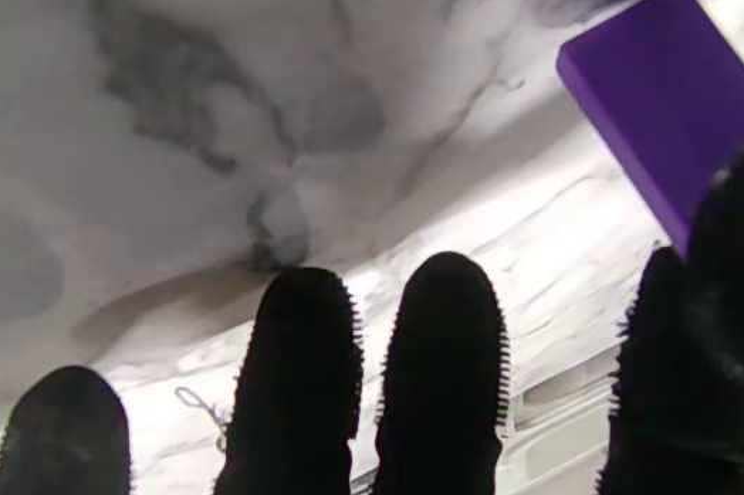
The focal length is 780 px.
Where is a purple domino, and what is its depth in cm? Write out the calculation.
Position in the image: (659, 80)
Endpoints: (613, 152), (743, 64)
Span in the image = sqrt((743 - 613)**2 + (152 - 64)**2) = 157 px
True span ~ 2.2 cm
Distance from the camera = focal length * true span / span in the image = 780 * 2.2 / 157 = 10.9 cm
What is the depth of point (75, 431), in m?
0.098
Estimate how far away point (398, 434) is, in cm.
10.9
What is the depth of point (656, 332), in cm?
10.8
